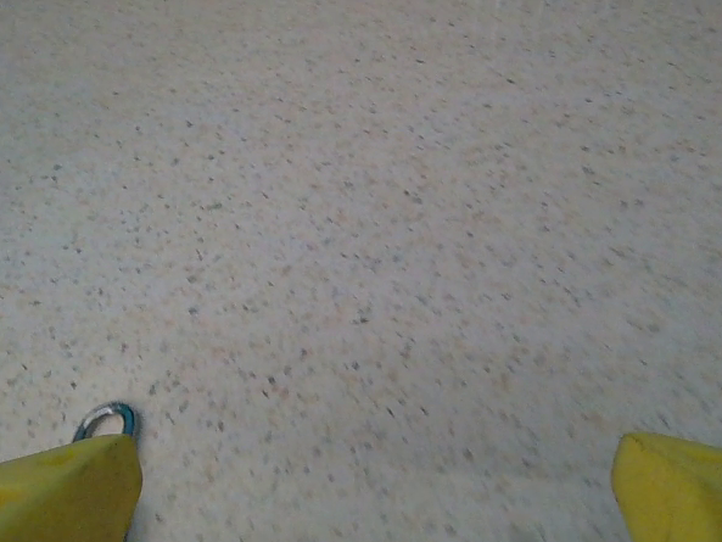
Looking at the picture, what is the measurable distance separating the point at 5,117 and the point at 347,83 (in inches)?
8.74

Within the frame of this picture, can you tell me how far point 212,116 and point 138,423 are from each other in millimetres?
184

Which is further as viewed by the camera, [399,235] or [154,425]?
[399,235]

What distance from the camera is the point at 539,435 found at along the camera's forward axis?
6.33 inches

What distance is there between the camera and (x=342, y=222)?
226mm

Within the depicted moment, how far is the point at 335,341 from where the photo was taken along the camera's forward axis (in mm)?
190

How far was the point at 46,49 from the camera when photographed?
35.6cm

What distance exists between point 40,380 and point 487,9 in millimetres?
336

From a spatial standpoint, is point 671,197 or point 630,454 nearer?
point 630,454

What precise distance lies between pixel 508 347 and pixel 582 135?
0.130 meters

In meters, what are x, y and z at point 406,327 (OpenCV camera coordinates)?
(0.018, 0.022, 0.190)

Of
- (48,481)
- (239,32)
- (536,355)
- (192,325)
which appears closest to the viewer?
(48,481)

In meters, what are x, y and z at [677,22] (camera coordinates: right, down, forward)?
(0.195, -0.153, 0.292)

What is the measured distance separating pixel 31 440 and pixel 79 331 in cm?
4.6

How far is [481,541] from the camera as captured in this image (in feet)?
0.473

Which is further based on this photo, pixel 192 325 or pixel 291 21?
pixel 291 21

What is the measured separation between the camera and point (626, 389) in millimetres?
166

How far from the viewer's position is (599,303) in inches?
7.36

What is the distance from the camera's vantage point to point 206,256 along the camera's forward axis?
0.223 metres

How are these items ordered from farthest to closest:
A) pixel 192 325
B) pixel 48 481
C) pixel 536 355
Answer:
pixel 192 325, pixel 536 355, pixel 48 481

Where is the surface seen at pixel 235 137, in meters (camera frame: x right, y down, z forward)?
(-0.071, -0.076, 0.272)

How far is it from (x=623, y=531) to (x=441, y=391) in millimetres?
70

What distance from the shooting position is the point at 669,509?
0.247 ft
